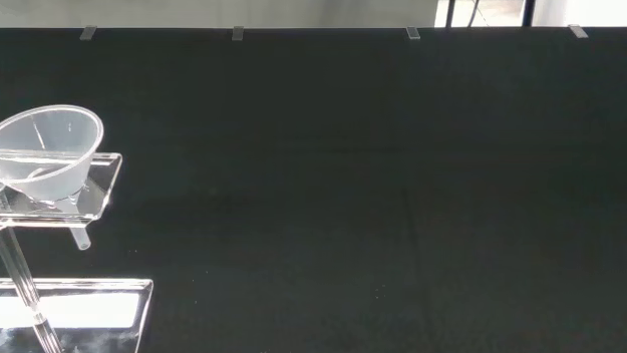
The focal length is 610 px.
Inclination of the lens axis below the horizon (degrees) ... 41
